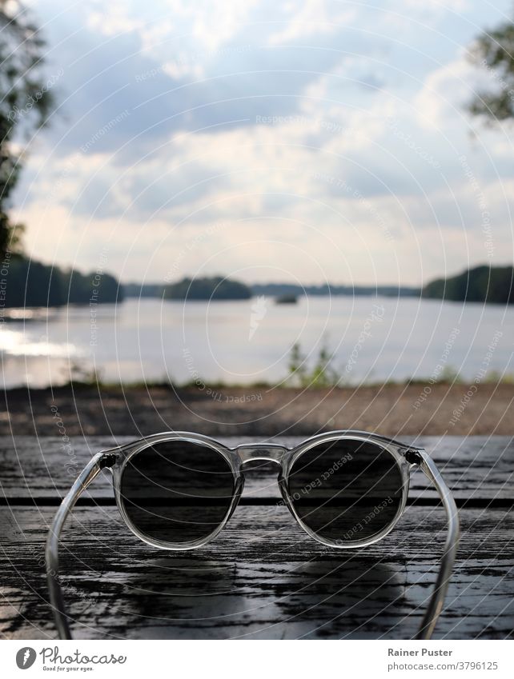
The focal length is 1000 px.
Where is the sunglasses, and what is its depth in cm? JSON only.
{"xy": [213, 485], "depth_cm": 40.0}
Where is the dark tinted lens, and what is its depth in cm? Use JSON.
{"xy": [346, 489], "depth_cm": 39.7}
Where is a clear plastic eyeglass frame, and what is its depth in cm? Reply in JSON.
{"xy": [238, 465], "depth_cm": 39.1}
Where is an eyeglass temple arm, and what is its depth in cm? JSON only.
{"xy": [448, 544], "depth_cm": 35.2}
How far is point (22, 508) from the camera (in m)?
0.402
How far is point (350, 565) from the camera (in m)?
0.348
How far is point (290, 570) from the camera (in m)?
0.341
